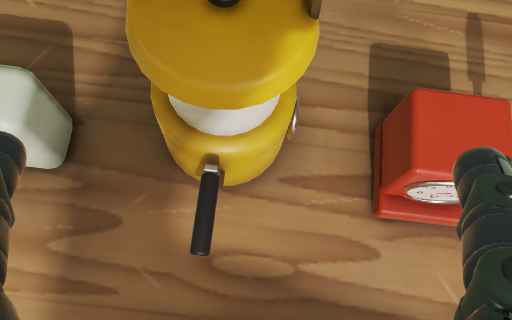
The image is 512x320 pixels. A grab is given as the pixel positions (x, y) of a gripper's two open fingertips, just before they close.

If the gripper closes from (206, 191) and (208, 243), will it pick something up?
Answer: No

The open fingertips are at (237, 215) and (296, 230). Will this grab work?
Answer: No

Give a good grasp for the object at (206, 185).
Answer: [[181, 213], [233, 220]]

